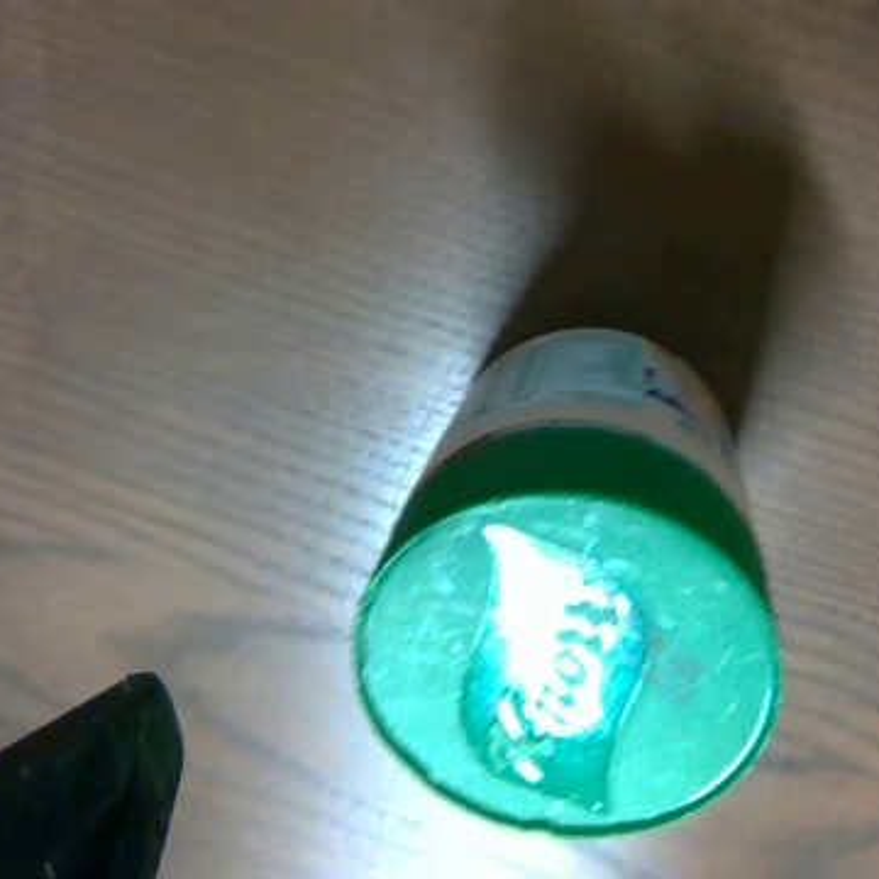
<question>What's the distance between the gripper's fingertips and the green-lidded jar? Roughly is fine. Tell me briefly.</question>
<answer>26 millimetres, roughly.</answer>
